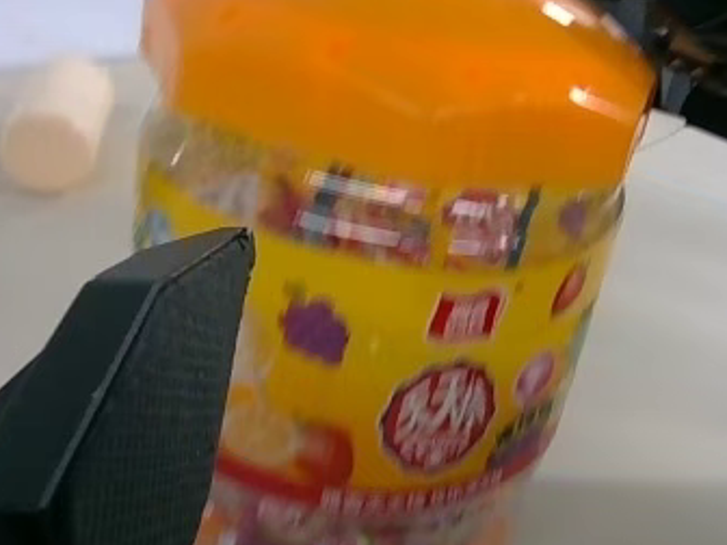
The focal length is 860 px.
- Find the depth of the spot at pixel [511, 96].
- approximately 0.166 meters
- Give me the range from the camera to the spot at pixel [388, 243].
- approximately 0.178 meters
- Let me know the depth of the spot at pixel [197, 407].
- approximately 0.086 meters
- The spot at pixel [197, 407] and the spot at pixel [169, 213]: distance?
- approximately 0.116 meters
